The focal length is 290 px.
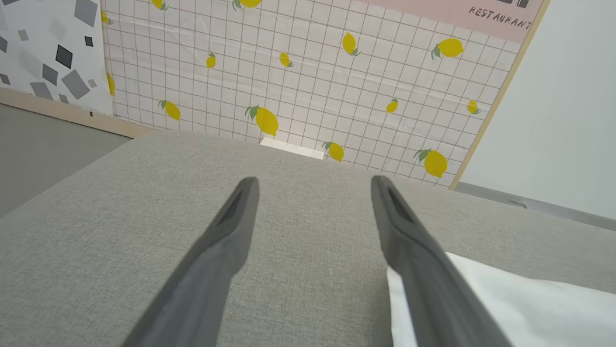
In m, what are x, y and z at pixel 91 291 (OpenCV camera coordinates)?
(-0.165, 0.090, 0.213)

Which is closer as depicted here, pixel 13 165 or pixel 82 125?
pixel 13 165

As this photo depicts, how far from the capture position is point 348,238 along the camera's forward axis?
311 millimetres

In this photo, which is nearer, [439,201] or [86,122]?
[439,201]

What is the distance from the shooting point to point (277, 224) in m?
0.307

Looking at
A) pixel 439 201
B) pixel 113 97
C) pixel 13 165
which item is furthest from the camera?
pixel 113 97

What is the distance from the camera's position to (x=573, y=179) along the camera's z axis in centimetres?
106.4

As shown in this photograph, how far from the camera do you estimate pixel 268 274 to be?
25.5 cm

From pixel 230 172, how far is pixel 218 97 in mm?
643

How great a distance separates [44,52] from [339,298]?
126.1 centimetres

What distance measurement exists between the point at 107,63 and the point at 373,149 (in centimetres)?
93.4

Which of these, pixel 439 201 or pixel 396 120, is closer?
pixel 439 201

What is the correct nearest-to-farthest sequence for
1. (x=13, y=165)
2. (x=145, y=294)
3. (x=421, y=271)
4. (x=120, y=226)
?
(x=421, y=271) → (x=145, y=294) → (x=120, y=226) → (x=13, y=165)

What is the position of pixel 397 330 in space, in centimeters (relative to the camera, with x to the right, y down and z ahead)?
(7.1, 12.5, 23.0)

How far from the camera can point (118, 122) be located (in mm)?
1025

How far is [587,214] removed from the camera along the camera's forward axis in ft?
3.726

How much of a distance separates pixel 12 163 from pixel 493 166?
161.3 centimetres

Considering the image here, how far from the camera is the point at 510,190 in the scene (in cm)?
111.4

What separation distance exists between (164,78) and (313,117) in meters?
0.508

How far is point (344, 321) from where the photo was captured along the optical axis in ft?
0.757

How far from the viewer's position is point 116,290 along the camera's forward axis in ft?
0.711

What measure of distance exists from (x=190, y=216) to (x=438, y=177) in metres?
0.883

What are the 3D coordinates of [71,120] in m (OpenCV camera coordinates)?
(-0.902, -0.201, 1.047)
